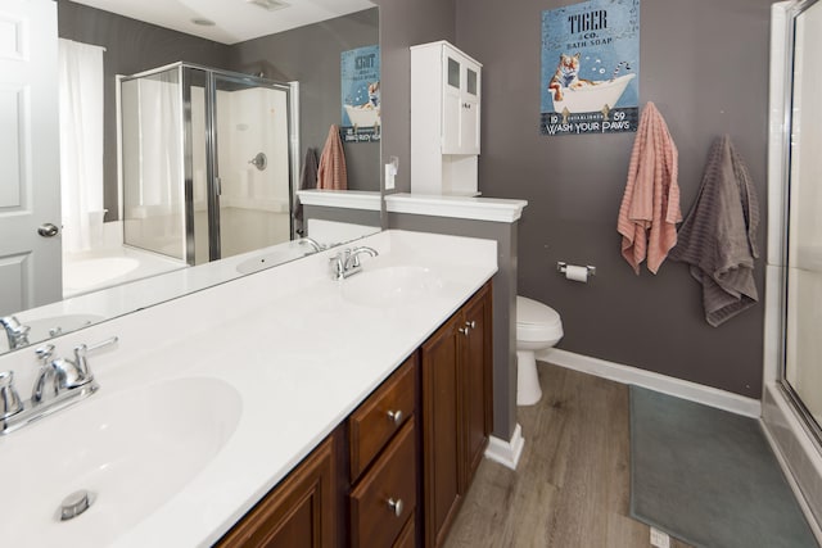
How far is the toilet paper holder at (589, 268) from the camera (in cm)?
273.1
